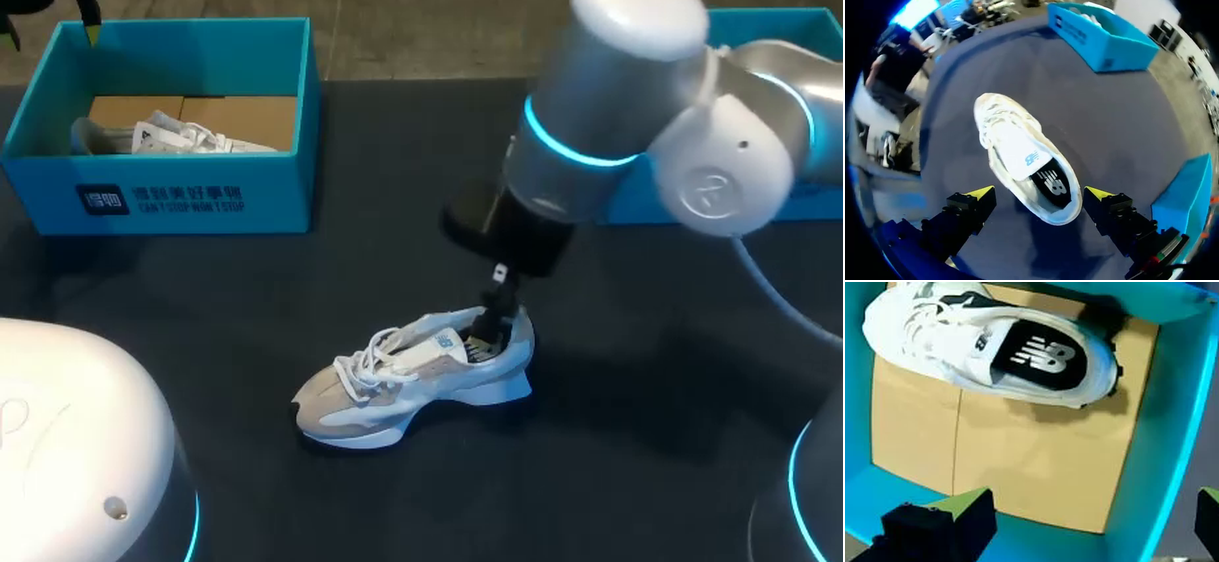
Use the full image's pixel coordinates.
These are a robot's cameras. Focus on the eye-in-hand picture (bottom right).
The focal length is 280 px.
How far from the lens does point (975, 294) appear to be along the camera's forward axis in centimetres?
25.2

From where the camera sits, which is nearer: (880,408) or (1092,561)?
(1092,561)

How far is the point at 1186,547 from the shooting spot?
13.91 inches

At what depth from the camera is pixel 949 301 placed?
243mm

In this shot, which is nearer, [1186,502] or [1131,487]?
[1131,487]

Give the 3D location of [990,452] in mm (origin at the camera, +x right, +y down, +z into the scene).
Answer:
(-53, 39, 352)

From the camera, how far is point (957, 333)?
0.222m

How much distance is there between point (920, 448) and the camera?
36.8cm

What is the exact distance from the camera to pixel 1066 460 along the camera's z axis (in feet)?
1.110

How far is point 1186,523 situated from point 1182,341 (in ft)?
0.886

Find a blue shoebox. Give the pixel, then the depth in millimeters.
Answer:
(1174, 406), 210 millimeters

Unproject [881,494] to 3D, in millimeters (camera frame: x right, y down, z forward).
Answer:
(-208, 102, 340)

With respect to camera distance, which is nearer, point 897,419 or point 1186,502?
point 1186,502

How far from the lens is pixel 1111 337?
11.49 inches

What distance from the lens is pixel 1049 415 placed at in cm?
32.7

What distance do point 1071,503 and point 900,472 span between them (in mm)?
248

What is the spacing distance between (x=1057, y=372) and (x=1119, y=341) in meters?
0.085

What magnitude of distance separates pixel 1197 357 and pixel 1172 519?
262 mm
